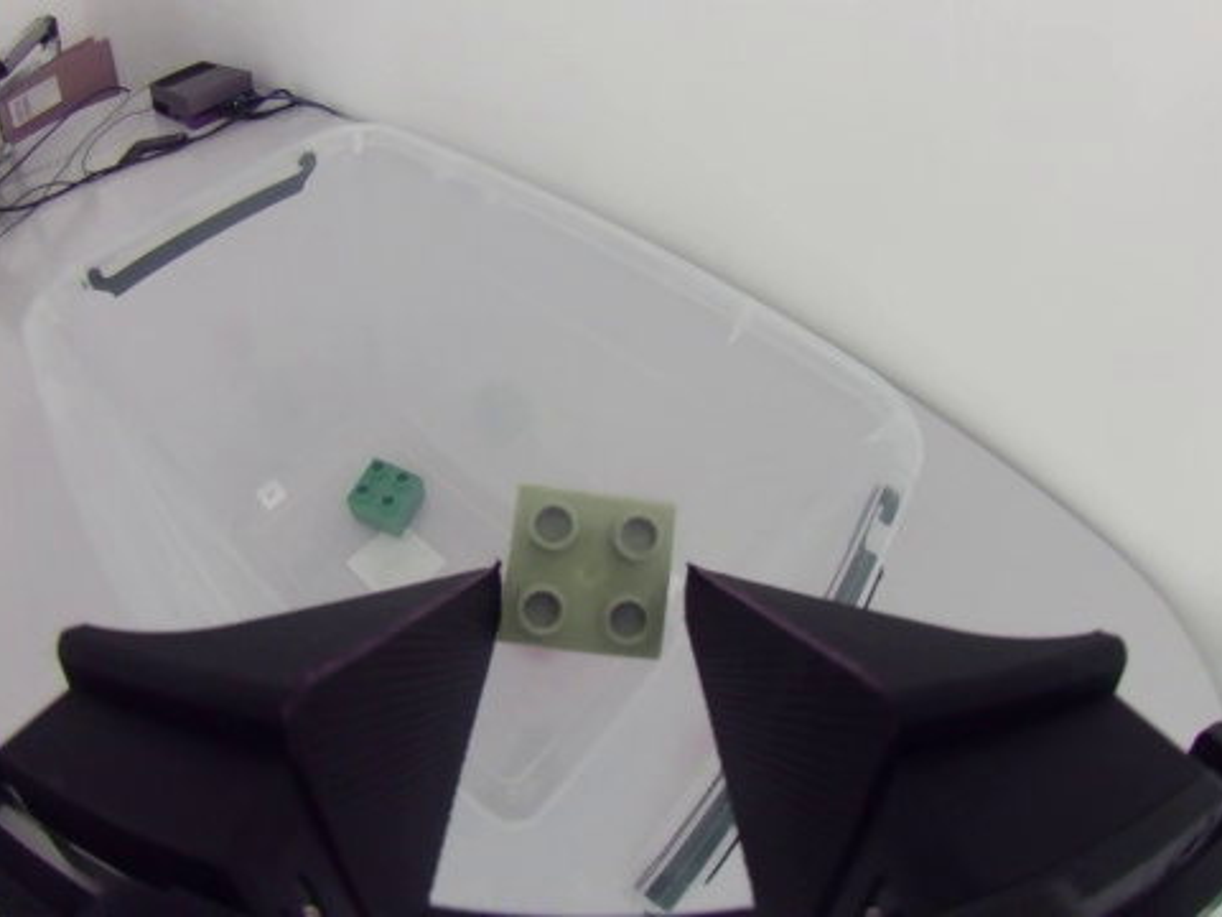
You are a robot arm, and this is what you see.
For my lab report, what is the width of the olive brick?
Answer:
0.035 m.
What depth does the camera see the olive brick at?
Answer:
0.127 m.
